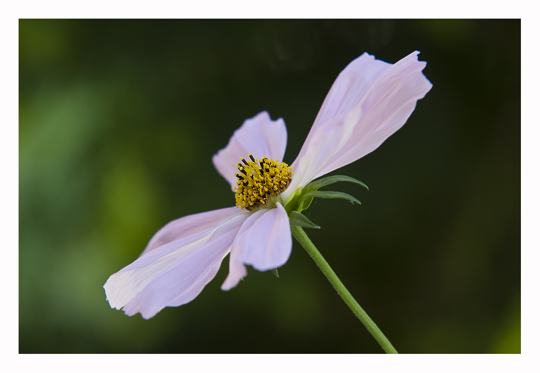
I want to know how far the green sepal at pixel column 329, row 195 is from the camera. approximately 11.4 centimeters
